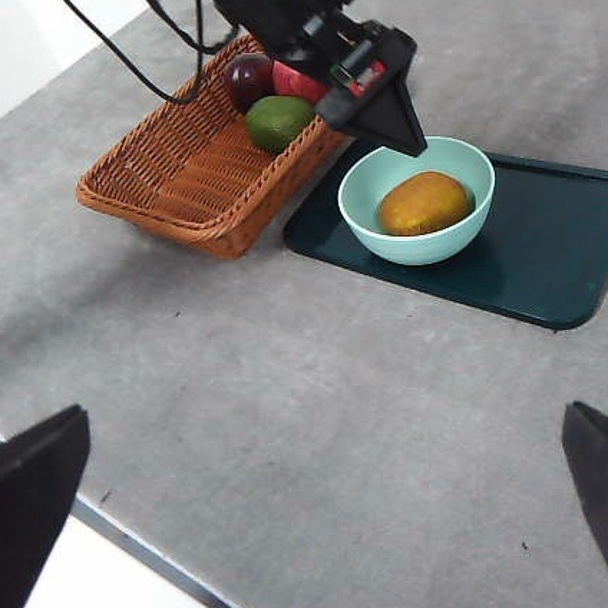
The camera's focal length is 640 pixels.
If we only count the gripper's forward direction, how far is the bowl at 382,169 from the fingertips (mm)?
426 mm

Is the bowl at 382,169 within 41 mm of the gripper's line of approach? Answer yes or no.
no

